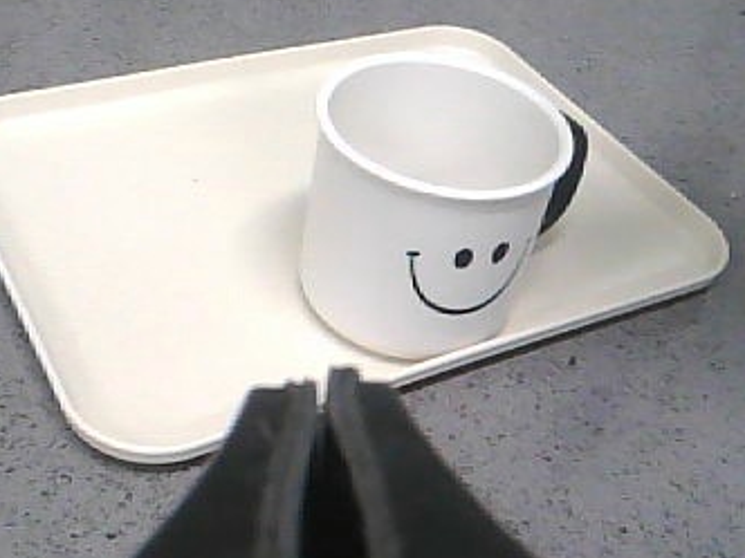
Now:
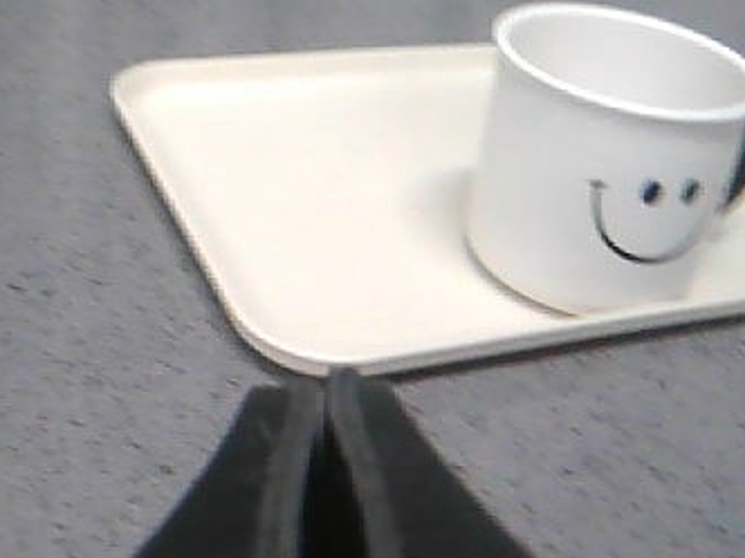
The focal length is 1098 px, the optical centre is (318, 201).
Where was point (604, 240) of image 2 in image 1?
[424, 301]
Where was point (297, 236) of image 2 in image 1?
[133, 291]
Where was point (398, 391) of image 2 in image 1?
hidden
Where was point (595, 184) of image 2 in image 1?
[412, 255]
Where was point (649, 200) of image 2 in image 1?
[463, 264]
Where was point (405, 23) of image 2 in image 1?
[250, 9]
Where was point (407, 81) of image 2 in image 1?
[249, 86]
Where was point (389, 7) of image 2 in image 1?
out of view
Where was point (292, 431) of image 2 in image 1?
on the gripper
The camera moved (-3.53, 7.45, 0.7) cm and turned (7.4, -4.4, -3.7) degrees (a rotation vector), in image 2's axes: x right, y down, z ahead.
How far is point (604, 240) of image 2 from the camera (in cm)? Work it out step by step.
Match in image 1: (424, 301)
Lens distortion: small
Corrected for the turn = (424, 301) rotated by (-7.4, 4.4, 3.7) degrees = (502, 458)
Shift in y = 458 − 240 = 218 px
Pixels from centre = 458 − 201 = 257 px
Depth = (focal length × move down − pixels from centre × move ahead) / shift = (1098 × 7.45 − 257 × 0.7) / 218 = (8180.1 − 179.9) / 218 = 8000.2 / 218 = 36.7 cm
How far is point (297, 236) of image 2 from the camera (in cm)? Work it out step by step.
Match in image 1: (133, 291)
Lens distortion: small
Corrected for the turn = (133, 291) rotated by (-7.4, 4.4, 3.7) degrees = (206, 425)
Shift in y = 425 − 236 = 189 px
Pixels from centre = 425 − 201 = 224 px
Depth = (focal length × move down − pixels from centre × move ahead) / shift = (1098 × 7.45 − 224 × 0.7) / 189 = (8180.1 − 156.8) / 189 = 8023.3 / 189 = 42.5 cm
